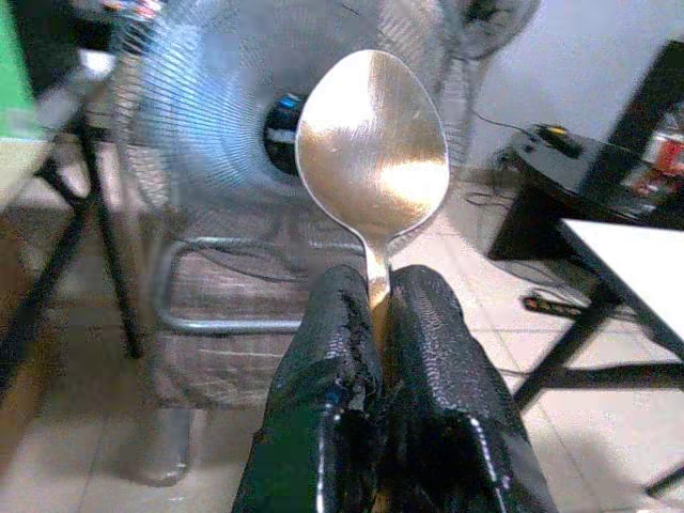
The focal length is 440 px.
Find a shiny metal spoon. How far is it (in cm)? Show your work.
Location: (373, 145)
Endpoints: (332, 217), (447, 165)
Size in the image = √((447 - 332)² + (217 - 165)²) = 126 px
Actual size ≈ 3.7 cm
Depth = focal length · actual size / size in the image = 440 · 3.7 / 126 = 12.9 cm
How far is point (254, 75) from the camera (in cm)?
46.2
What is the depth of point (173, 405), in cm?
64.2
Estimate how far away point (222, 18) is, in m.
0.446
